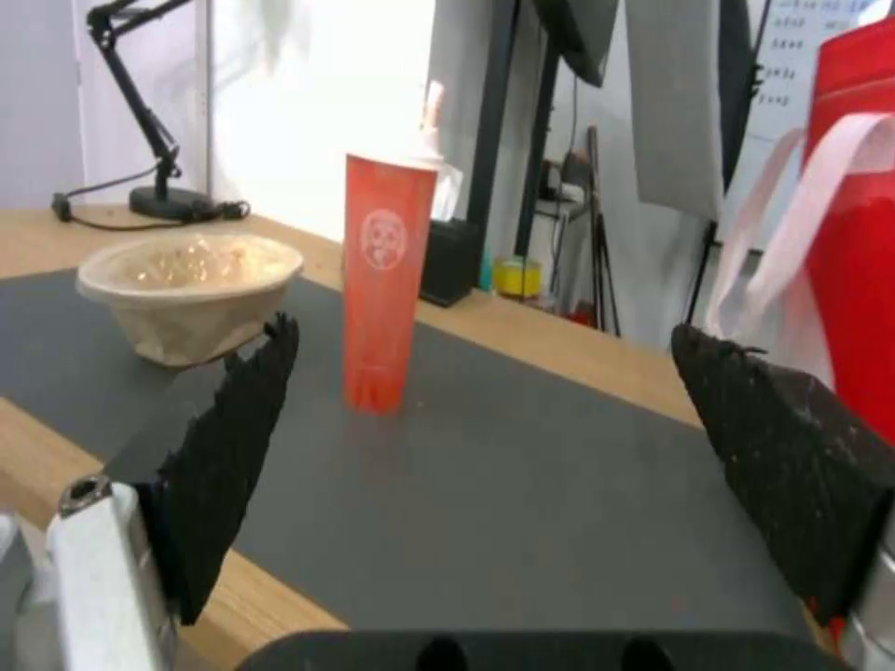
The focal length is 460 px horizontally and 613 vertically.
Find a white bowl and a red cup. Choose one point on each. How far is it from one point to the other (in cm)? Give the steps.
White bowl: at (187, 296), depth: about 37.1 cm
Red cup: at (390, 194), depth: about 36.3 cm
Offset across the image: about 17.9 cm
Depth offset = 37.1 - 36.3 = 0.8 cm
Distance = sqrt(offset across the image^2 + depth offset^2) = sqrt(17.9^2 + 0.8^2) = 17.9 cm
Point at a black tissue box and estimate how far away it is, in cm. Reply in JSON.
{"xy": [448, 271], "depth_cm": 71.6}
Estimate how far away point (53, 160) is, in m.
1.102
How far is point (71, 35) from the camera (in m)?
1.080
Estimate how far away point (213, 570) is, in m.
0.087
